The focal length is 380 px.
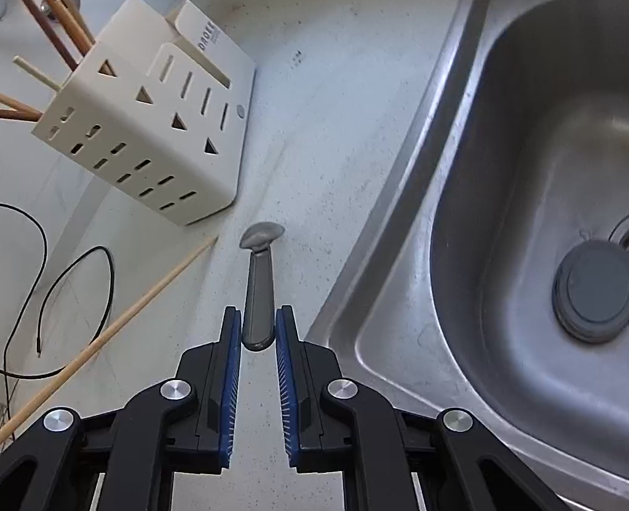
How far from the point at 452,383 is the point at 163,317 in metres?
0.242

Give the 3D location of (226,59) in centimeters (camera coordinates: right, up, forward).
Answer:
(-8.7, 20.5, 35.1)

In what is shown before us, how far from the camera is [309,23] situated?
39.1cm

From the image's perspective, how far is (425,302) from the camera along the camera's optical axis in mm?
197

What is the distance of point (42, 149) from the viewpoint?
1.461ft

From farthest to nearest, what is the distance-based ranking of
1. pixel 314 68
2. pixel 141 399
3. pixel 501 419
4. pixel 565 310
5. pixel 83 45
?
pixel 314 68, pixel 565 310, pixel 83 45, pixel 501 419, pixel 141 399

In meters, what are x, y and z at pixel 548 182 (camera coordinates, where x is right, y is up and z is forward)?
(0.226, 0.063, 0.306)

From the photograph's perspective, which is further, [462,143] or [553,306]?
[553,306]

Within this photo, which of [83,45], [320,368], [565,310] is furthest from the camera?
[565,310]

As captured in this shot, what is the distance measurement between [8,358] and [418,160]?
26.49 inches

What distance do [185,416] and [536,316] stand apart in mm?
297

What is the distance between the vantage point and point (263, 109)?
1.174 feet

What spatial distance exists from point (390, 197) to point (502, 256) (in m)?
0.143

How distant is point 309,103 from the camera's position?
318mm

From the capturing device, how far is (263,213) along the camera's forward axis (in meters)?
0.290

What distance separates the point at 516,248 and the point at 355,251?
0.173 meters

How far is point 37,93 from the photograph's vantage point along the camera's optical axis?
411 millimetres

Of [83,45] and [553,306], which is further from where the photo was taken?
[553,306]

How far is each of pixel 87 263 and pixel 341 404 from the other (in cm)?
50.6

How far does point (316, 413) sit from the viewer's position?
0.079m

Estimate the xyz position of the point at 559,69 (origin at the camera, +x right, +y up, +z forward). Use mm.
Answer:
(232, 159, 260)

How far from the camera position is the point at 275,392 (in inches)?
8.47

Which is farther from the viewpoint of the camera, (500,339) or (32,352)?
(32,352)
